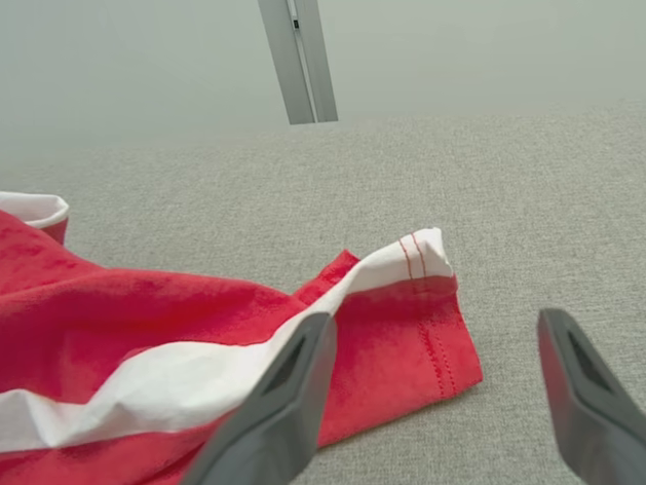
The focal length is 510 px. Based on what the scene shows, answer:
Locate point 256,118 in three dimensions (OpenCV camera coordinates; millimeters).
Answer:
(-95, -185, 814)

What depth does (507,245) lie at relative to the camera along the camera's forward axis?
0.262 metres

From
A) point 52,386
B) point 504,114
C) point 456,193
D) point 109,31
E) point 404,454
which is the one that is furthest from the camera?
point 109,31

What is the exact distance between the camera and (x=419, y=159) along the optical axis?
0.363 metres

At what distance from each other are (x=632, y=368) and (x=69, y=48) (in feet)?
2.795

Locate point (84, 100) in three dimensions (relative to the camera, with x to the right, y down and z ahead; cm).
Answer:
(-35.0, -21.1, 85.2)

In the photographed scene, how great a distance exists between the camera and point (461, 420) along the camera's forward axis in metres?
0.185

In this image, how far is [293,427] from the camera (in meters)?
0.083

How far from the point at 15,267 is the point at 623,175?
327mm

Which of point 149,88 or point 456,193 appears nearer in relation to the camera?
point 456,193

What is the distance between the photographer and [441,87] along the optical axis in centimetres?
74.4

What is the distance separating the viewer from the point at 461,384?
7.48 inches

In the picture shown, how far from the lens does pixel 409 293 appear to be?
0.196 metres

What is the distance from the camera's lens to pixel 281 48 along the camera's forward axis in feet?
2.492

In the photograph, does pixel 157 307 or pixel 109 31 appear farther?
pixel 109 31

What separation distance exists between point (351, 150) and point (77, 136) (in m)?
0.636

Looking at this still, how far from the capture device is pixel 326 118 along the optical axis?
80.0 cm

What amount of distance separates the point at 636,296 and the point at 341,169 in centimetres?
21.8

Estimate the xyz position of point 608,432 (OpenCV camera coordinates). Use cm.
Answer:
(4.2, 2.8, 6.7)

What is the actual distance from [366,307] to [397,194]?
0.464ft

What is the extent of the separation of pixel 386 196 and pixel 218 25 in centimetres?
53.8

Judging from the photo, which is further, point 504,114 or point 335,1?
point 335,1

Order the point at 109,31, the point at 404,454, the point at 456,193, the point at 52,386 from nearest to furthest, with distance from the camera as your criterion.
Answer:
the point at 404,454, the point at 52,386, the point at 456,193, the point at 109,31
